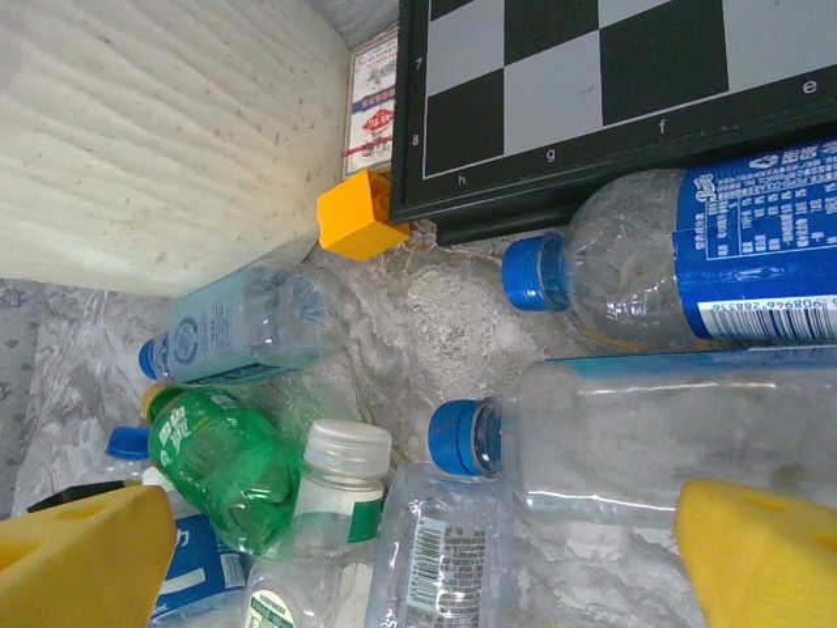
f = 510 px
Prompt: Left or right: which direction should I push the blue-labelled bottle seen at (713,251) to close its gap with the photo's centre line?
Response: left

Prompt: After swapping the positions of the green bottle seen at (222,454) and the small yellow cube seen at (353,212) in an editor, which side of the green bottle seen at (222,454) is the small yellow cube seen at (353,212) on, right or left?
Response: left

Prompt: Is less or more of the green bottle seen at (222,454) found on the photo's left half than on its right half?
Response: more

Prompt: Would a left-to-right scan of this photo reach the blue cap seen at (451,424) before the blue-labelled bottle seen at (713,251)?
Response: yes

